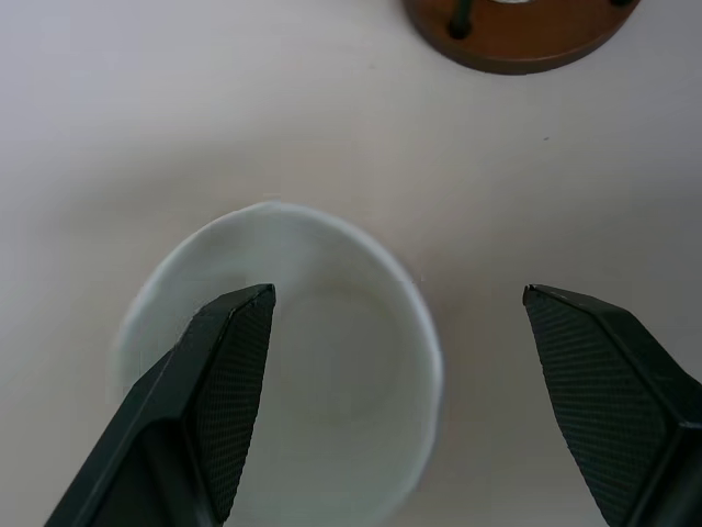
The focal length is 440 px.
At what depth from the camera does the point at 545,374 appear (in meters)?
0.093

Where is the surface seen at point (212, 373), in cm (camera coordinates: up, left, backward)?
(-1.6, 2.0, -6.4)

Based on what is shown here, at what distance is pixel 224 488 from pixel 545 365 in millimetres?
69

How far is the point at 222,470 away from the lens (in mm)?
68

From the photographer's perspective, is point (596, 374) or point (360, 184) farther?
point (360, 184)

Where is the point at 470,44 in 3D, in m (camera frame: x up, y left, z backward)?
(0.092, -0.050, -0.177)

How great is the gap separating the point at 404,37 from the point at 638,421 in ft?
0.590

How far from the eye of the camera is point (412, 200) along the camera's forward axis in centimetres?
18.3

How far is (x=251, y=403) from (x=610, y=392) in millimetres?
62

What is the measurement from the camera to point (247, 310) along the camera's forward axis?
8.0 cm

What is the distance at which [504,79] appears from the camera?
0.184 m

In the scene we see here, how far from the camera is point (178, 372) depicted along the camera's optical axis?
0.209 ft

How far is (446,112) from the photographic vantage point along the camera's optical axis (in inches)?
7.31

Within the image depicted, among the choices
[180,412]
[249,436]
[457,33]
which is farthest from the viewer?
[457,33]

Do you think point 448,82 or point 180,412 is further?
point 448,82

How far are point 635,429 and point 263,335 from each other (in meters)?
0.067

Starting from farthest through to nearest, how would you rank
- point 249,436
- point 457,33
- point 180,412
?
point 457,33
point 249,436
point 180,412

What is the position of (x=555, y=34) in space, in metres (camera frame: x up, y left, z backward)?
(0.094, -0.084, -0.174)

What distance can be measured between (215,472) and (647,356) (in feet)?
0.225

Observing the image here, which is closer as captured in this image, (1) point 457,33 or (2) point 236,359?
(2) point 236,359

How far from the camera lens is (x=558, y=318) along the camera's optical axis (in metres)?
0.087

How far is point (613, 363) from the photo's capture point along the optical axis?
69mm
